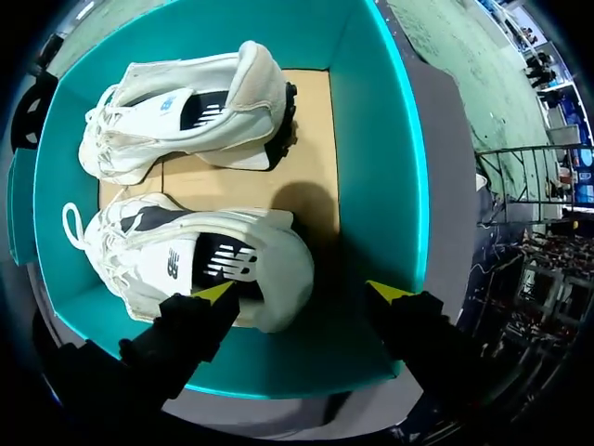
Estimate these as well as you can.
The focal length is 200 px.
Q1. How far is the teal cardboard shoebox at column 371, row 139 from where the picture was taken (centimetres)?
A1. About 12.6 centimetres.

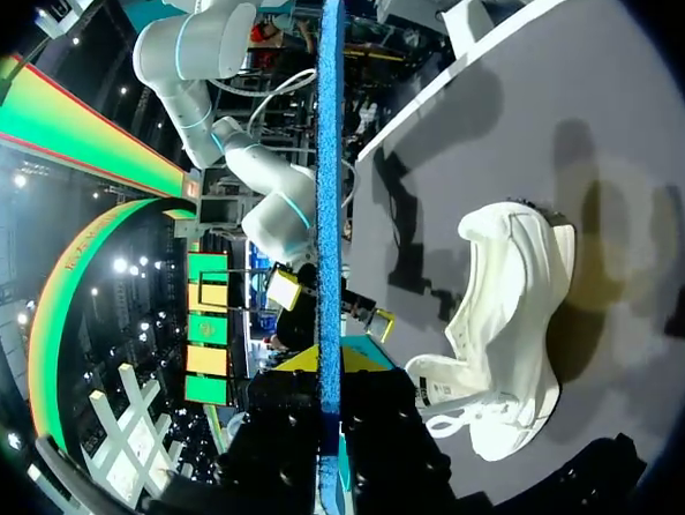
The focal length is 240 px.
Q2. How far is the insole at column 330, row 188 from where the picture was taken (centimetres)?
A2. About 6.5 centimetres.

